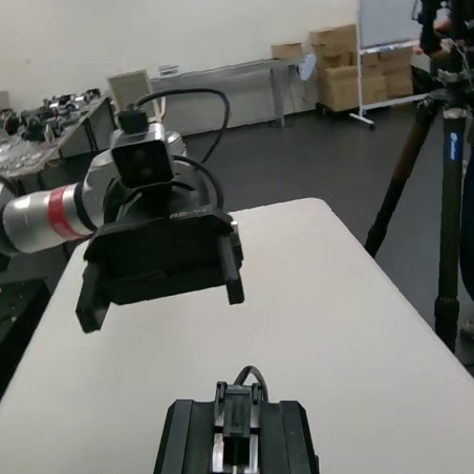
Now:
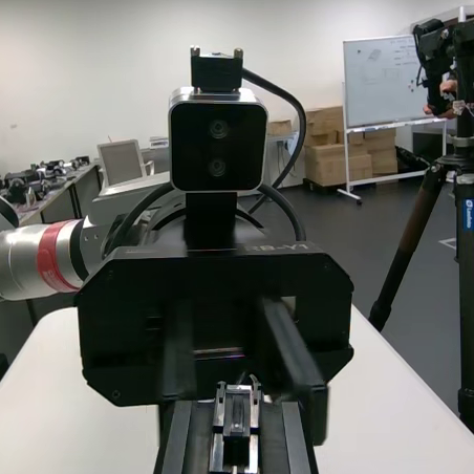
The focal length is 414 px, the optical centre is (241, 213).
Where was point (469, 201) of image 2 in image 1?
[453, 134]
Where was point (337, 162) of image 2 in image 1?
[349, 85]
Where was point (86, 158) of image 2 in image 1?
[97, 91]
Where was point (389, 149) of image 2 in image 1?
[405, 69]
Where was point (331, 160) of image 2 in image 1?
[344, 84]
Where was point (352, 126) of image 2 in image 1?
[366, 46]
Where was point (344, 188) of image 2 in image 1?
[357, 112]
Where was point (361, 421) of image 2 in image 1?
[343, 321]
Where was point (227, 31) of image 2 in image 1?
out of view
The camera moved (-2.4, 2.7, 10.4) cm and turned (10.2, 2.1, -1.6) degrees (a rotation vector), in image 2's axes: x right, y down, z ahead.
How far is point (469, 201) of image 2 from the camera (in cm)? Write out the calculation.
Match in image 1: (453, 134)
Lens distortion: small
Without the rotation = (453, 134) rotated by (-10.2, -2.1, 1.6) degrees = (432, 215)
Disparity in x = 432 - 469 = -37 px
Pixels from centre = 432 - 241 = 191 px
Depth = (focal length * move right - pixels from centre * move ahead) / disparity = (414 * (-2.4) - 191 * 10.4) / (-37) = (-993.6 - 1986.4) / (-37) = -2980 / (-37) = 80.5 cm
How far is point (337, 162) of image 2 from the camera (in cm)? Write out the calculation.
Match in image 1: (349, 85)
Lens distortion: small
Without the rotation = (349, 85) rotated by (-10.2, -2.1, 1.6) degrees = (332, 166)
Disparity in x = 332 - 337 = -5 px, too small to triangulate
Estimated depth ≈ 487.5 cm
